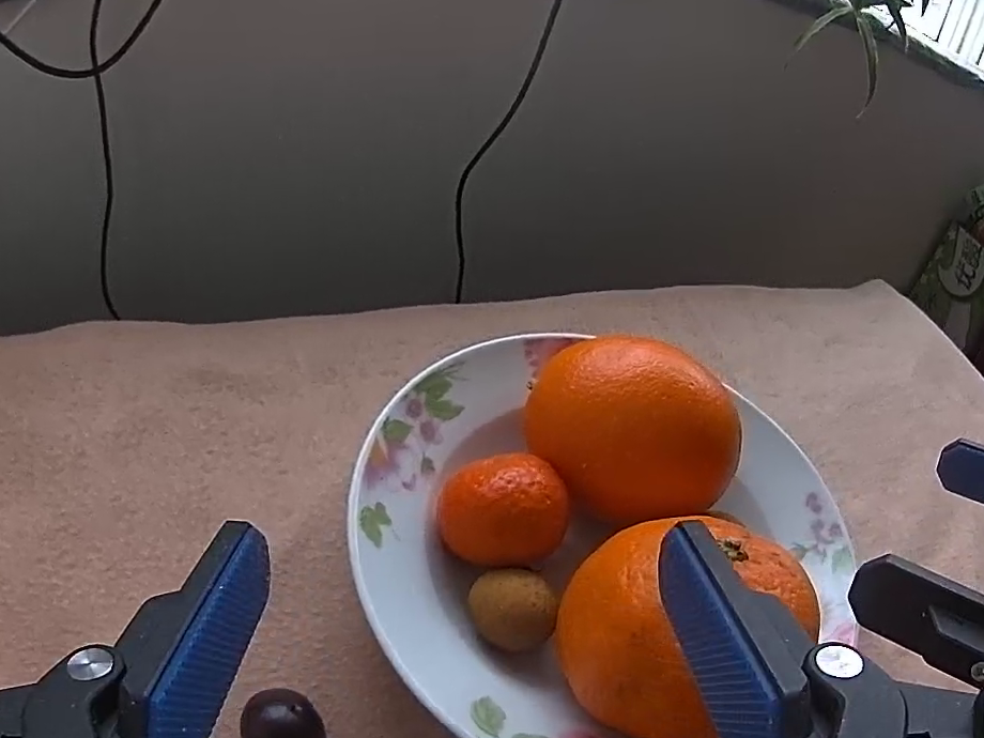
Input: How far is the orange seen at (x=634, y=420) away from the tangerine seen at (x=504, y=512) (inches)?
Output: Approx. 2.0 in
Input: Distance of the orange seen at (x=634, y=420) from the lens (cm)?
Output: Approx. 19.9 cm
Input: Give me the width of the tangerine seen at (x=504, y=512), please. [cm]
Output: Approx. 4.0 cm
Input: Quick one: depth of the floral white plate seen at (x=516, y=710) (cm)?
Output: Approx. 16.0 cm
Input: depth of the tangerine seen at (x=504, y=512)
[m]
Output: Approx. 0.188 m
